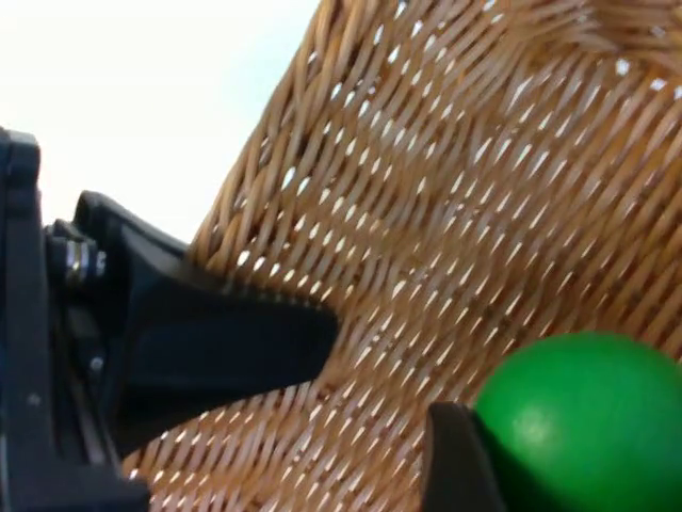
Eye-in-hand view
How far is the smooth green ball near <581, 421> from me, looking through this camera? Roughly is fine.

10cm

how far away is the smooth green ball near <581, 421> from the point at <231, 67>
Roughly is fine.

31cm

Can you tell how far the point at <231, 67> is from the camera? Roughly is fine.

36cm

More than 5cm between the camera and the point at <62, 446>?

yes

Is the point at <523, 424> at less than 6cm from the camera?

no

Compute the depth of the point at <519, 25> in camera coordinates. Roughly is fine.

19cm

